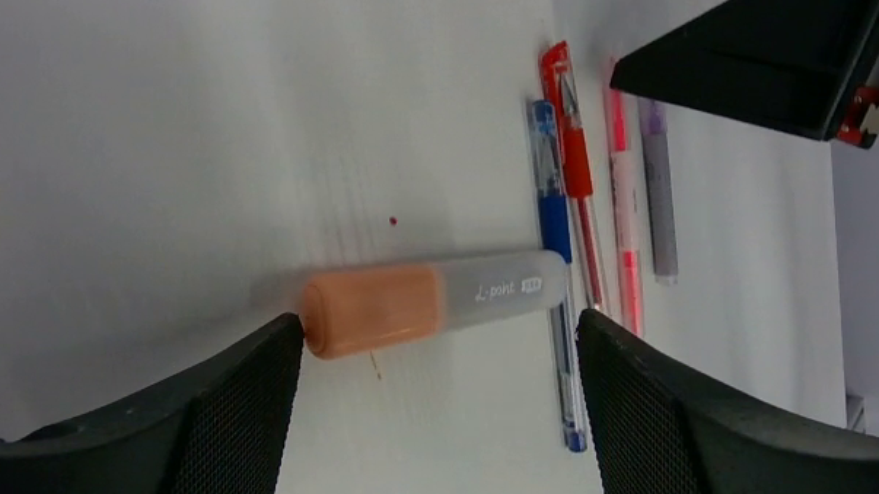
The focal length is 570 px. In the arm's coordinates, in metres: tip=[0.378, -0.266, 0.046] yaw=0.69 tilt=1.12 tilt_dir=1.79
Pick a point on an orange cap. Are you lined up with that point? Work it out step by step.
Orange cap: at (372, 308)
Where the gripper would land if lowered vertically: (386, 321)
Gap right in the picture ≈ -0.005 m
Gap up in the picture ≈ 0.004 m
Picture right, in the arm's axes = (cos(yaw), sin(yaw)) = (cos(0.69), sin(0.69)) = (0.771, 0.637)
Picture up, in the arm's axes = (-sin(yaw), cos(yaw)) = (-0.637, 0.771)
Move = gap right × picture right + gap up × picture up = -0.005 × (0.771, 0.637) + 0.004 × (-0.637, 0.771) = (-0.006, 0.000) m
Target = tip + move = (0.378, -0.266) + (-0.006, 0.000) = (0.372, -0.266) m
Length of the move = √((-0.006)² + 0.000²) = 0.006 m
Lined up (within 0.02 m)? 0.006 < 0.02, so yes
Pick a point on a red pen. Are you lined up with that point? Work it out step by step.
Red pen: at (557, 76)
Where the gripper would land if lowered vertically: (386, 321)
Gap right in the picture ≈ 0.096 m
Gap up in the picture ≈ 0.097 m
Picture right, in the arm's axes = (cos(yaw), sin(yaw)) = (cos(0.69), sin(0.69)) = (0.771, 0.637)
Picture up, in the arm's axes = (-sin(yaw), cos(yaw)) = (-0.637, 0.771)
Move = gap right × picture right + gap up × picture up = 0.096 × (0.771, 0.637) + 0.097 × (-0.637, 0.771) = (0.012, 0.136) m
Target = tip + move = (0.378, -0.266) + (0.012, 0.136) = (0.390, -0.130) m
Length of the move = √(0.012² + 0.136²) = 0.137 m
Lined up (within 0.02 m)? 0.137 ≥ 0.02, so no
